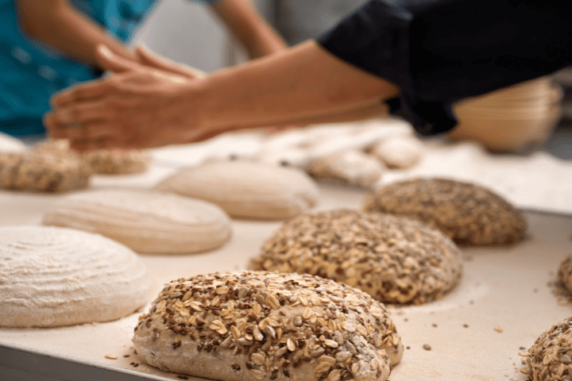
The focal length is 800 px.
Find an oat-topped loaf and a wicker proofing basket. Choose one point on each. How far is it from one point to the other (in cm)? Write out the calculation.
Oat-topped loaf: at (366, 254), depth ≈ 78.5 cm
Wicker proofing basket: at (510, 116), depth ≈ 146.7 cm
Gap across the image ≈ 38.9 cm
Depth gap = 146.7 − 78.5 = 68.2 cm
Straight-line distance = √(gap across the image² + depth gap²) = √(38.9² + 68.2²) = 78.5 cm
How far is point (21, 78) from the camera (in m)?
1.28
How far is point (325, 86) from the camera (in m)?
0.93
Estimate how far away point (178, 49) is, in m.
1.68
